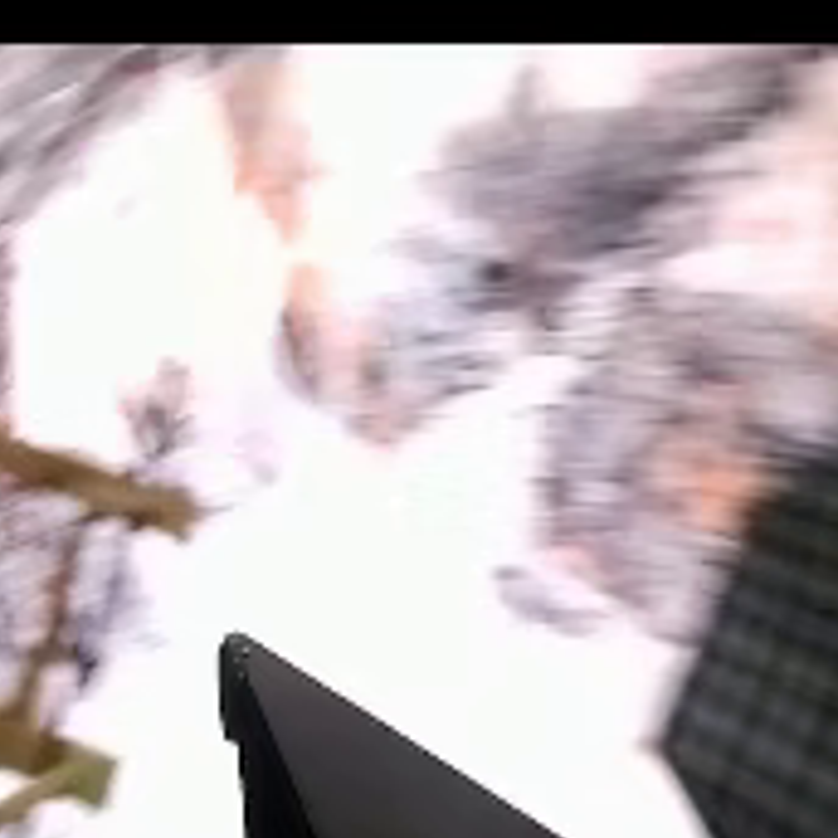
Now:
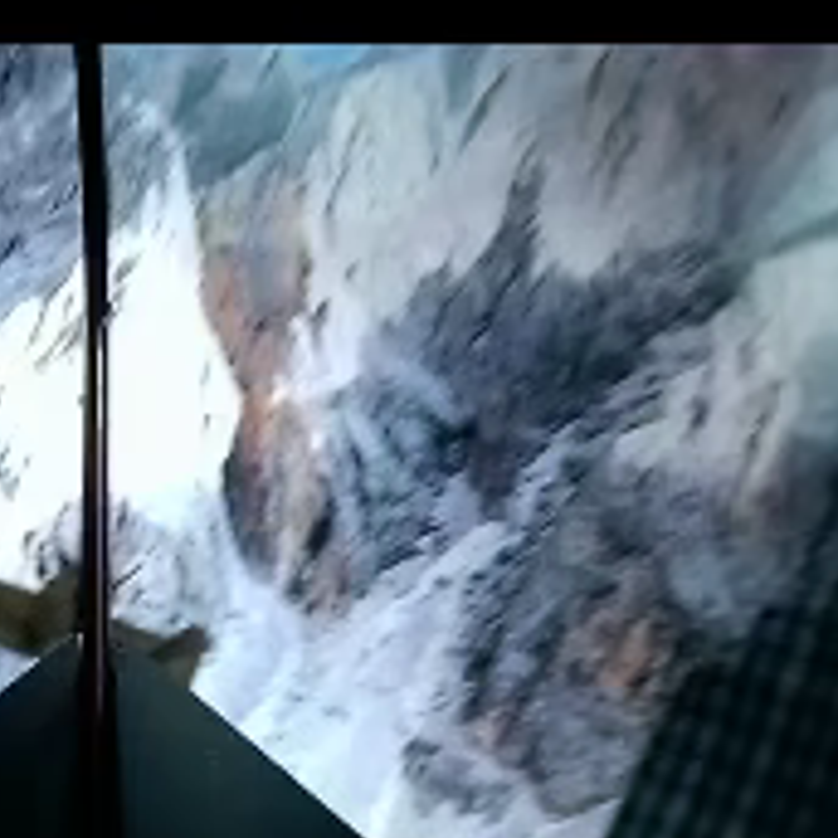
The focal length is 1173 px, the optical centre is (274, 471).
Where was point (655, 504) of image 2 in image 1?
[726, 328]
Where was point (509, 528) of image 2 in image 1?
[573, 362]
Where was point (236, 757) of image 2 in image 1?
on the gripper
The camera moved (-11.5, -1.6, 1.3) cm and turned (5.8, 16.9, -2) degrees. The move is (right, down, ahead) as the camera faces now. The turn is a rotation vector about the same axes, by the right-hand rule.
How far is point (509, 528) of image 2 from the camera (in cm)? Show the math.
Same point in image 1: (573, 362)
Lens distortion: small
Corrected for the turn = (573, 362) rotated by (-5.8, -16.9, 2) degrees = (221, 488)
Disparity in x = 221 - 509 = -288 px
Pixels from centre = 221 - 274 = -53 px
Depth = (focal length * move right - pixels from centre * move ahead) / disparity = (1173 * (-11.5) - (-53) * 1.3) / (-288) = (-13489.5 - (-68.9)) / (-288) = -13420.6 / (-288) = 46.6 cm
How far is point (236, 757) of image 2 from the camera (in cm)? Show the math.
Same point in image 1: it moves with the camera, so can't triangulate
Depth by eye ~ 12.1 cm
